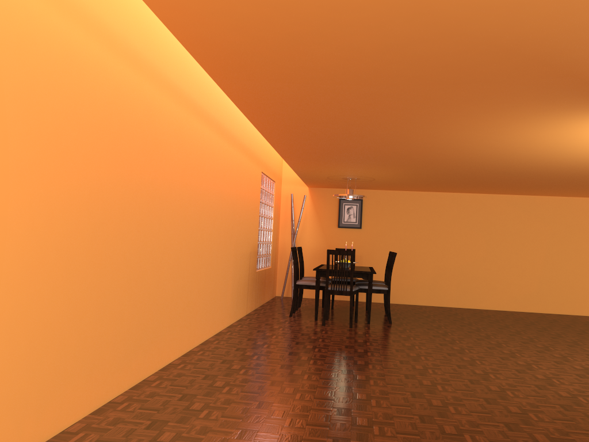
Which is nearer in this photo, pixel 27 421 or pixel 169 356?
pixel 27 421

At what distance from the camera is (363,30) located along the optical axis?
2.01 metres

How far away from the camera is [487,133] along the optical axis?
3673 mm

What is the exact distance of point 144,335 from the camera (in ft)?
9.95

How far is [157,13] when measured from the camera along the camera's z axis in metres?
1.95

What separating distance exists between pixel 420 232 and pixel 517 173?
7.83 feet

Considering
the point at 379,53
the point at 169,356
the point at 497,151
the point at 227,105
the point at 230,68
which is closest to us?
the point at 379,53

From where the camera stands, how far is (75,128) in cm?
220

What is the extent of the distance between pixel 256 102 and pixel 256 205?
9.89 feet

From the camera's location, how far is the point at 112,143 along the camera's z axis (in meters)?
2.54

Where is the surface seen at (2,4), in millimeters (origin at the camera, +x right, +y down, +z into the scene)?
(-992, -736, 1734)

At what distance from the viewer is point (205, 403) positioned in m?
2.67

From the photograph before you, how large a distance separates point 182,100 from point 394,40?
1.82m

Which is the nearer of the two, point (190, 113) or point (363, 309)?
point (190, 113)

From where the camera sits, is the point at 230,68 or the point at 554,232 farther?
the point at 554,232

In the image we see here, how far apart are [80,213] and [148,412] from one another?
102 centimetres

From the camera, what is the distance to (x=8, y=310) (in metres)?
1.83

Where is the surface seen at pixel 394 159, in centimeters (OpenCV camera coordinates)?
(98, -60, 500)

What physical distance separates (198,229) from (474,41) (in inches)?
99.6

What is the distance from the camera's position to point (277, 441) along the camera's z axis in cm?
221

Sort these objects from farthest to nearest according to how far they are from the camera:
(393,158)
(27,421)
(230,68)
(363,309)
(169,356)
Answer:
(363,309)
(393,158)
(169,356)
(230,68)
(27,421)

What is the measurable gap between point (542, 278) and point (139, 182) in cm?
652

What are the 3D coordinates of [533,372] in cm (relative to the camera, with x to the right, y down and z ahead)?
(175, 111, 374)
